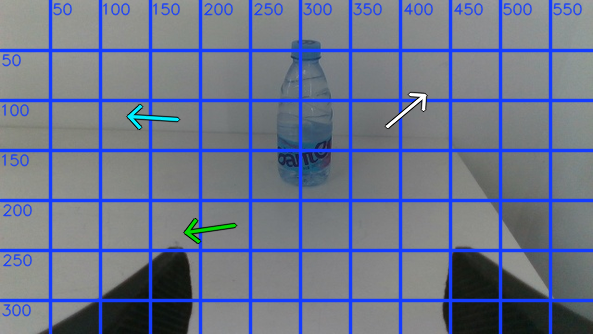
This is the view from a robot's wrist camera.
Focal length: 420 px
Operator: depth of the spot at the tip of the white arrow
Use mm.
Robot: 616 millimetres
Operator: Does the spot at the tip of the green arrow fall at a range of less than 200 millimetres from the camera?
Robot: No
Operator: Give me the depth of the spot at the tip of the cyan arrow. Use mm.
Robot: 646 millimetres
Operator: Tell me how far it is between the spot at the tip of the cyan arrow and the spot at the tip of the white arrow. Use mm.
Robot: 447 millimetres
